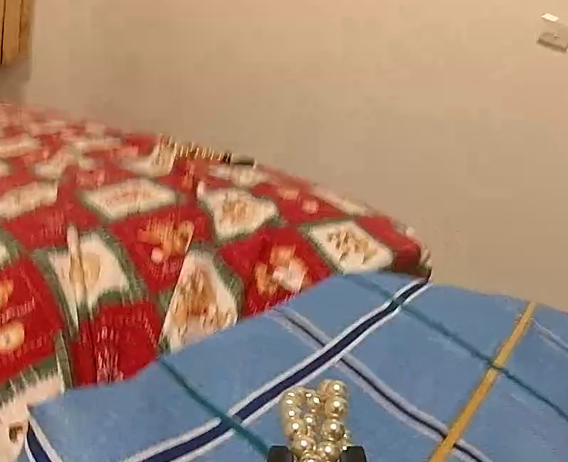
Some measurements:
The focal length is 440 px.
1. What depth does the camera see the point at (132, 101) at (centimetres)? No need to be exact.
The depth is 189 centimetres.
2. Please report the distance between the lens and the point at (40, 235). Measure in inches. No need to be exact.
The depth is 12 inches.
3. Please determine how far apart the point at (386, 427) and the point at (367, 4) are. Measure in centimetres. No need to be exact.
Somewhere around 137 centimetres.
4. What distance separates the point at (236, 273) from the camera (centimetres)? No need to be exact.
It's roughly 31 centimetres from the lens.
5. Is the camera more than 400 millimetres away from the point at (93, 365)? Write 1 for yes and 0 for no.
0
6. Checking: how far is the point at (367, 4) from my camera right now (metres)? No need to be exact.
1.26 metres or so.
